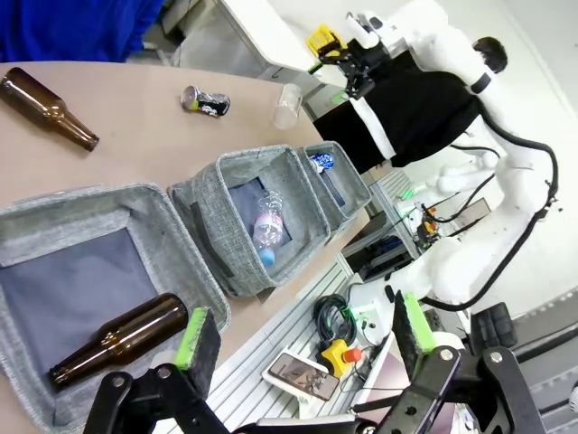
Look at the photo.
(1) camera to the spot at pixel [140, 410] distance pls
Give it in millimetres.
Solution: 88
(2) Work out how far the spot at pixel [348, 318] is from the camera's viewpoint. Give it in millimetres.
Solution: 944
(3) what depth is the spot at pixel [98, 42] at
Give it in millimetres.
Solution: 502
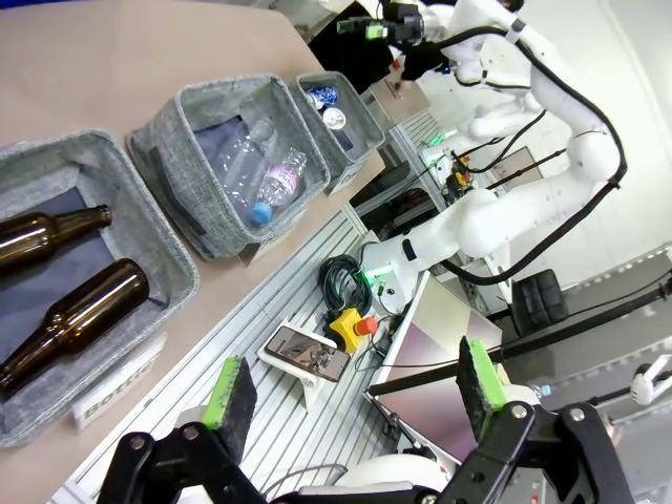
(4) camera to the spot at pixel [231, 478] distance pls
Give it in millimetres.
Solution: 83
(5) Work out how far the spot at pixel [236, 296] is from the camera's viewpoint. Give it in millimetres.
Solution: 524
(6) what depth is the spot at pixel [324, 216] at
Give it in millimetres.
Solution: 775
